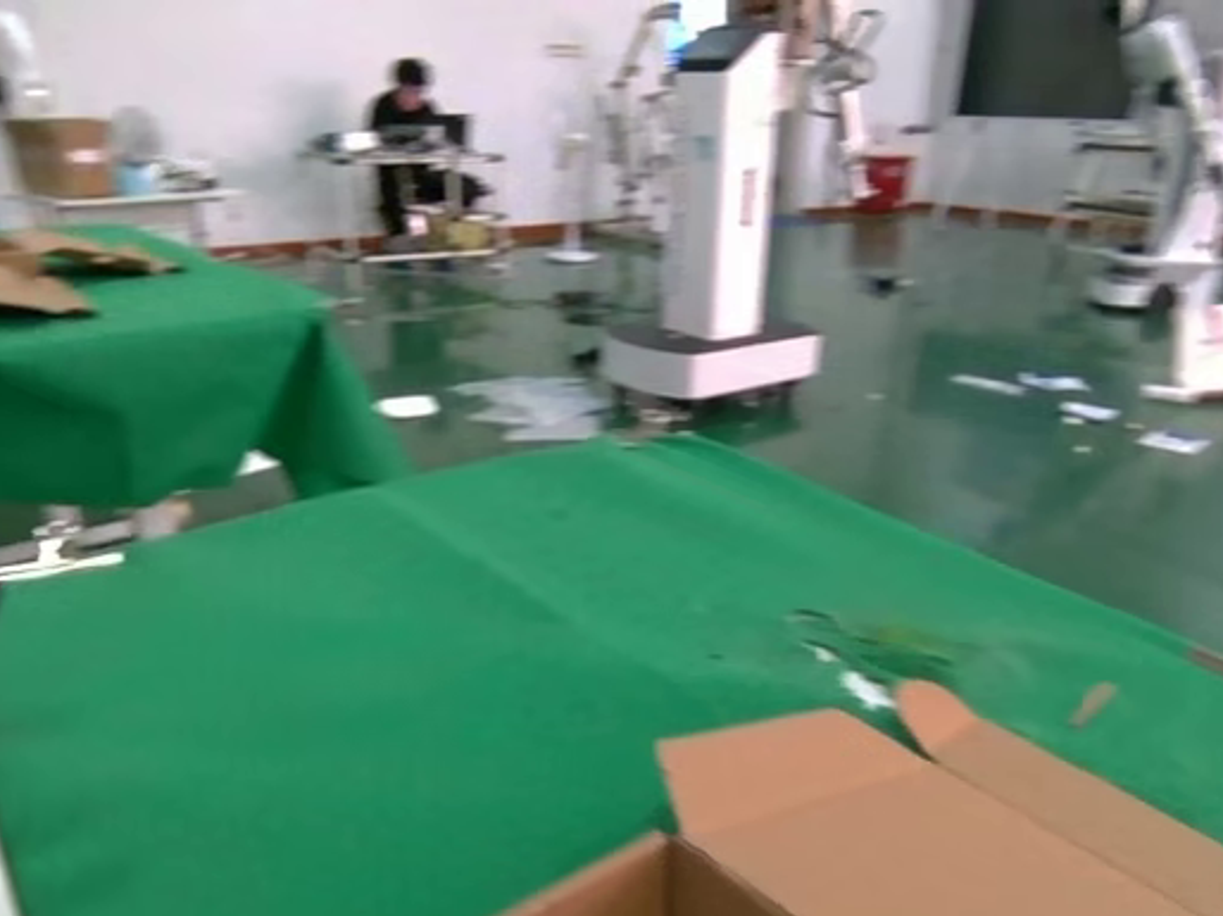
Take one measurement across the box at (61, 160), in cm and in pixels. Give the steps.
True size ≈ 28.4 cm
Opposite edges: (59, 119), (64, 197)
Size in the image = √((64 − 59)² + (197 − 119)²) = 78 px
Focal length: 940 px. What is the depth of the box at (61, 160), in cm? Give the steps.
Distance from the camera = focal length × true size ÷ size in the image = 940 × 28.4 ÷ 78 = 342.3 cm
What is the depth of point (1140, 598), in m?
2.169
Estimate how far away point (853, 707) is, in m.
0.493
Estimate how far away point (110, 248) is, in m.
1.512
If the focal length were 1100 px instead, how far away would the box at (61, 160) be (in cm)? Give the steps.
Distance from the camera = focal length × true size ÷ size in the image = 1100 × 28.4 ÷ 78 = 400.5 cm
